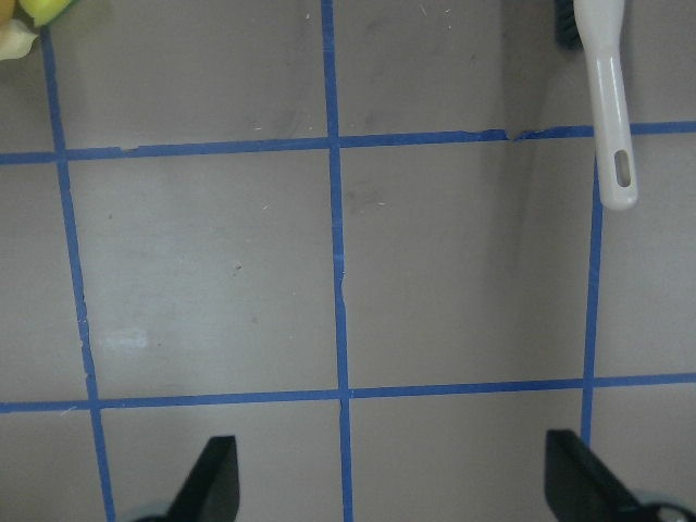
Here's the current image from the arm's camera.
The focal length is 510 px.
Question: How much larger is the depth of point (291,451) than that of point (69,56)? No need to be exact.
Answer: Approx. 7 cm.

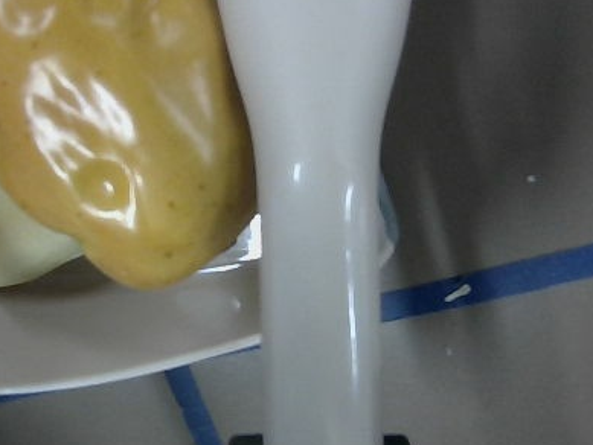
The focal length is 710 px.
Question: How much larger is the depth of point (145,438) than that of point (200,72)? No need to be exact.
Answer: Approx. 12 cm.

